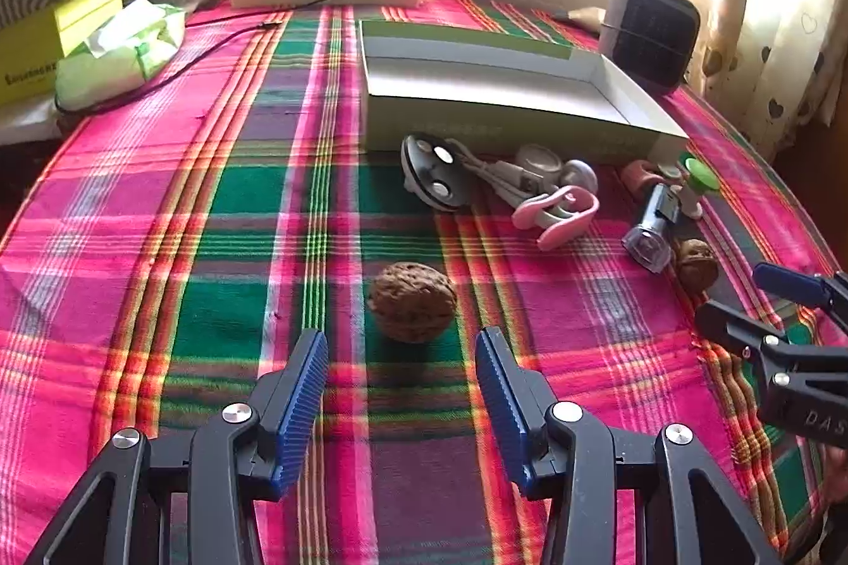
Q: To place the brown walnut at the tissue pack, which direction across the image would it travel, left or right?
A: left
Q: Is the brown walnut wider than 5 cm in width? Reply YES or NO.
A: NO
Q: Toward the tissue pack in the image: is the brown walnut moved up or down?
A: up
